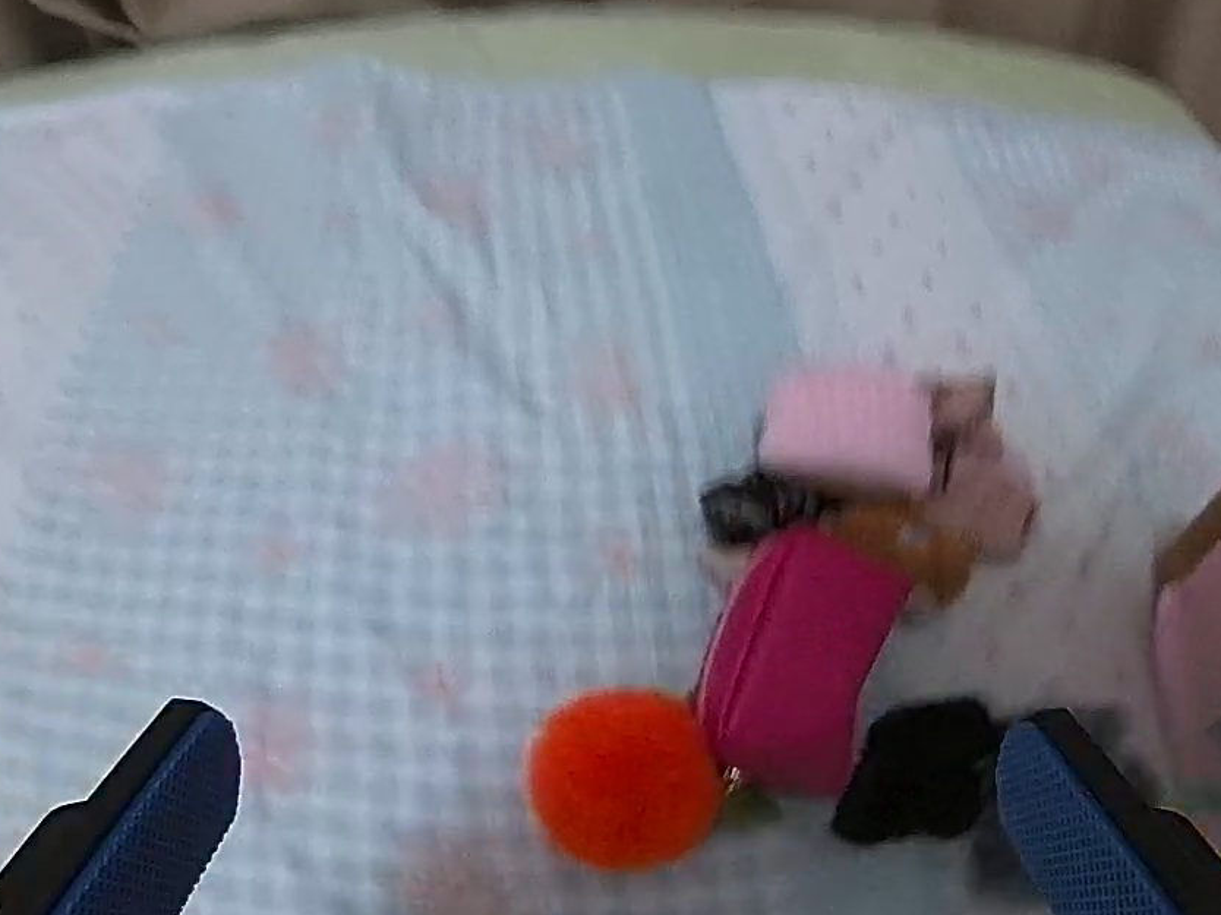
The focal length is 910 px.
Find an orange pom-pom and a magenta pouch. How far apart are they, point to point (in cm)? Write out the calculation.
Orange pom-pom: at (622, 781), depth: about 30.9 cm
Magenta pouch: at (805, 660), depth: about 32.9 cm
Offset across the image: about 7.9 cm
Depth offset = 32.9 - 30.9 = 2.0 cm
Total distance = sqrt(offset across the image^2 + depth offset^2) = sqrt(7.9^2 + 2.0^2) = 8.1 cm
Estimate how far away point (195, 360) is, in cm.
44.4
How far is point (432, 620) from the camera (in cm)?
37.0
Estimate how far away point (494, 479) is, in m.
0.416
